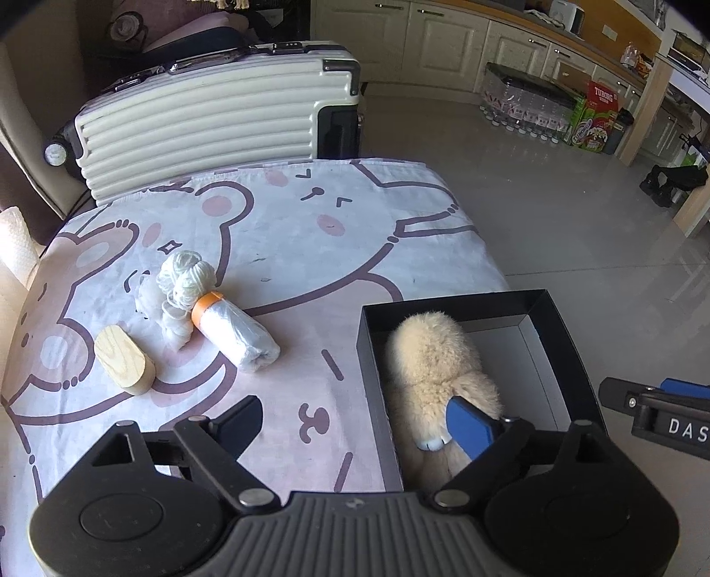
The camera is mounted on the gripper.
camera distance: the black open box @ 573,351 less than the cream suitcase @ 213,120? yep
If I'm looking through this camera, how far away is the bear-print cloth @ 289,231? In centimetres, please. 41.3 centimetres
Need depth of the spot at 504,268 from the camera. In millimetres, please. 650 millimetres
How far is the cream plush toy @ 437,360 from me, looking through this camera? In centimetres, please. 24.3 centimetres
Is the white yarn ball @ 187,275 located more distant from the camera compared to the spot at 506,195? nope
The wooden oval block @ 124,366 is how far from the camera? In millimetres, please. 275 millimetres
